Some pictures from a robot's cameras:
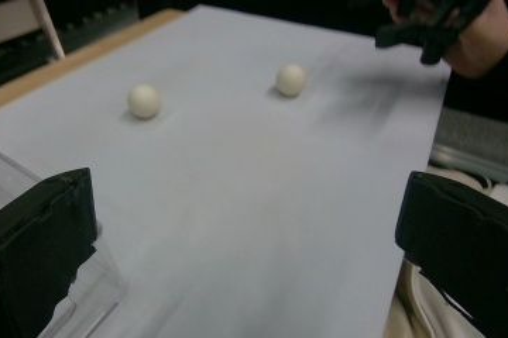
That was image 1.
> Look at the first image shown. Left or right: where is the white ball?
left
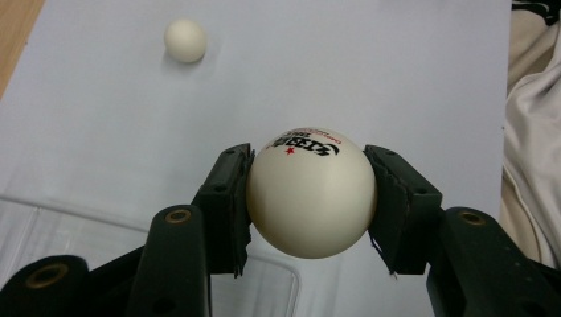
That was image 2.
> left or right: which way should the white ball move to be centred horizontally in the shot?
right
